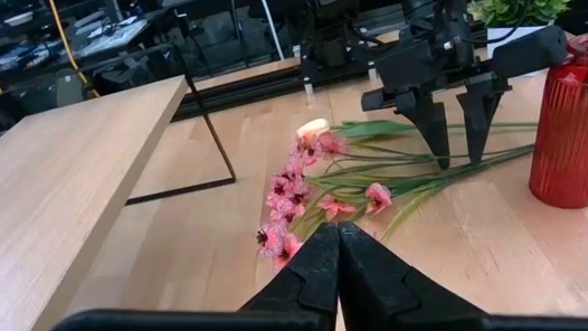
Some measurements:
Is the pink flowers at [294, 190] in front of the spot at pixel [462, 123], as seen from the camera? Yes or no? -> Yes
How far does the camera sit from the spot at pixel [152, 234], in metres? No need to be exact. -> Around 0.42 metres
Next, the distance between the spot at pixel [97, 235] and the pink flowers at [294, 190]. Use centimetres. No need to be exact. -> Around 20 centimetres
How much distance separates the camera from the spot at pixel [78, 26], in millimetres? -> Around 2316 millimetres
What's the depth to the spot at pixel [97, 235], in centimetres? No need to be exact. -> Around 20 centimetres
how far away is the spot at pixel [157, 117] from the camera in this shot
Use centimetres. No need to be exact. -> Around 30 centimetres
